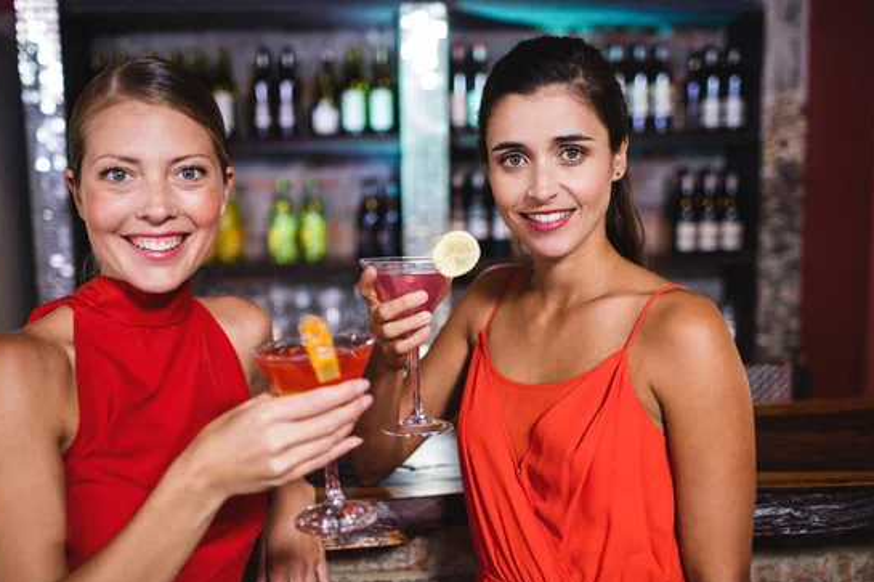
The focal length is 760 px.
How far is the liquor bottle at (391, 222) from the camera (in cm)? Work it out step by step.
Edges: (391, 179), (391, 256)
Actual size: about 36.7 cm
Size in the image = 256 - 179 = 77 px
Depth = focal length * actual size / size in the image = 760 * 36.7 / 77 = 362.2 cm
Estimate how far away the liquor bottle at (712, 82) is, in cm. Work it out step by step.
Edges: (713, 46), (710, 128)
Actual size: about 38.1 cm
Size in the image = sqrt((713 - 710)^2 + (128 - 46)^2) = 82 px
Depth = focal length * actual size / size in the image = 760 * 38.1 / 82 = 353.1 cm
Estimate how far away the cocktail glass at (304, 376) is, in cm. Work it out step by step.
Edges: (333, 335), (336, 536)
Actual size: about 27.5 cm
Size in the image = sqrt((336 - 333)^2 + (536 - 335)^2) = 201 px
Depth = focal length * actual size / size in the image = 760 * 27.5 / 201 = 104.0 cm
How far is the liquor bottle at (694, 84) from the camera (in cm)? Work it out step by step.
Edges: (695, 51), (691, 128)
Actual size: about 36.3 cm
Size in the image = sqrt((695 - 691)^2 + (128 - 51)^2) = 77 px
Depth = focal length * actual size / size in the image = 760 * 36.3 / 77 = 358.3 cm
